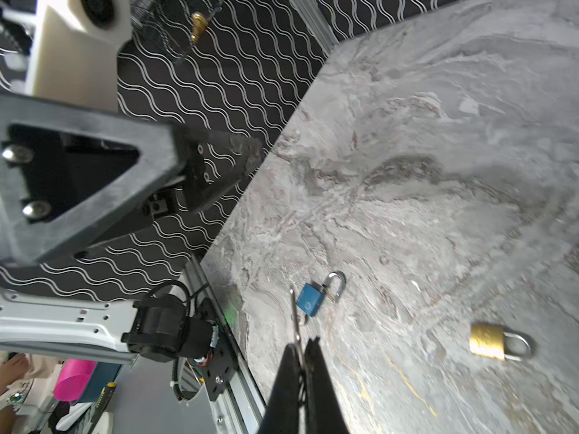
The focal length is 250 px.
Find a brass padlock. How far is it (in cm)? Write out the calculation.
Position in the image: (488, 335)
Edges: (496, 358), (503, 330)
Span in the image = sqrt((503 - 496)^2 + (358 - 330)^2) = 29 px
Physical span: about 2.3 cm
Depth = focal length * physical span / span in the image = 250 * 2.3 / 29 = 19.8 cm
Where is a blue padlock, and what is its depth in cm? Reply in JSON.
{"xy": [310, 298], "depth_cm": 36.2}
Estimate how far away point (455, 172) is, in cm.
31.6
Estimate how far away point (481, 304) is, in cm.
24.1
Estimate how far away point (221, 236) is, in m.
0.660
